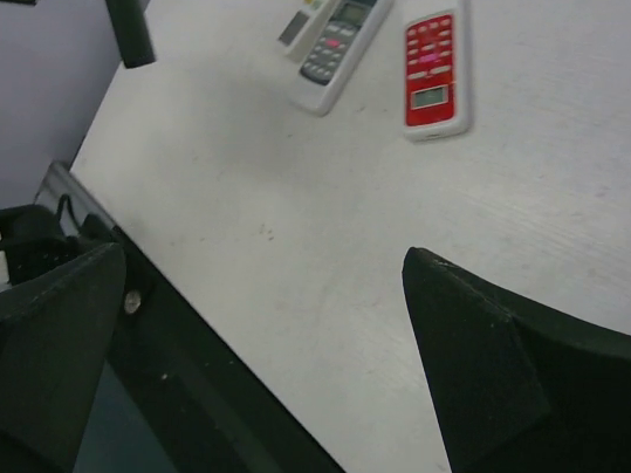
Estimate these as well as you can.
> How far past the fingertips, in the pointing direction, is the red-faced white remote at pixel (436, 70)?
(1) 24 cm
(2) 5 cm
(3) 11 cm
1
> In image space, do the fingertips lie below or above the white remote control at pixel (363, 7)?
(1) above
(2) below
2
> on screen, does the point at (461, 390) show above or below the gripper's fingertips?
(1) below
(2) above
1
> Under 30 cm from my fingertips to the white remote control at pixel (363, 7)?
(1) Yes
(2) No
2
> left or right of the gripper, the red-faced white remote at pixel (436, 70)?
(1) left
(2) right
2
